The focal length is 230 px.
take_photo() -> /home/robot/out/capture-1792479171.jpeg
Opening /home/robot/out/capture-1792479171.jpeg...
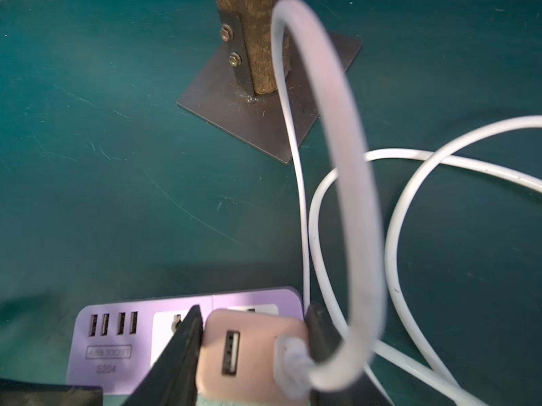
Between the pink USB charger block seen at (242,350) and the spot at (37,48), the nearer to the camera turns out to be the pink USB charger block seen at (242,350).
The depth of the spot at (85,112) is 26 centimeters.
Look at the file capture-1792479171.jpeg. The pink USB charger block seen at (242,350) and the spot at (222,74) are 25 centimeters apart.
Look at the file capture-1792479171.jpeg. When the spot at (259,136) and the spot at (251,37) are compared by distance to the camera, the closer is the spot at (251,37).
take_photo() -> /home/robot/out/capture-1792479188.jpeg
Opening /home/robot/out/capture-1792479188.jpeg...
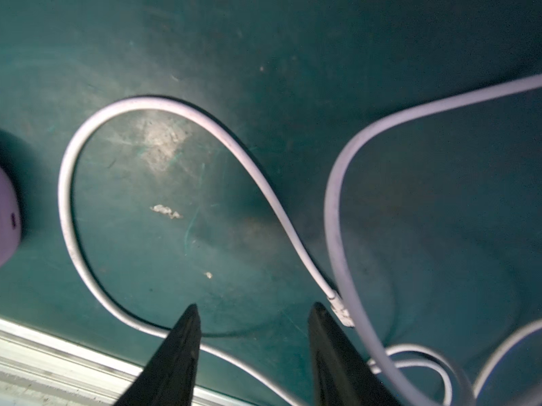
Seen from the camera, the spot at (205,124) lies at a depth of 9 centimeters.
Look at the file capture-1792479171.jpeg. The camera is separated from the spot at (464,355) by 16 centimeters.
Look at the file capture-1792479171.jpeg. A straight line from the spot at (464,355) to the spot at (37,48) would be 59 centimeters long.
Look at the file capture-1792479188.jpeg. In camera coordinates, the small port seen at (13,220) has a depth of 9 centimeters.
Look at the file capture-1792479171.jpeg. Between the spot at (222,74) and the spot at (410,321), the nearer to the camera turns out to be the spot at (410,321).
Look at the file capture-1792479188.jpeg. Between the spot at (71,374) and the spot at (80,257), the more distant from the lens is the spot at (71,374).
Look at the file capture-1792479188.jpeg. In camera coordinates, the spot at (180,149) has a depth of 9 centimeters.
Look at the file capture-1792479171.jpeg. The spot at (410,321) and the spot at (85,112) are 38 centimeters apart.
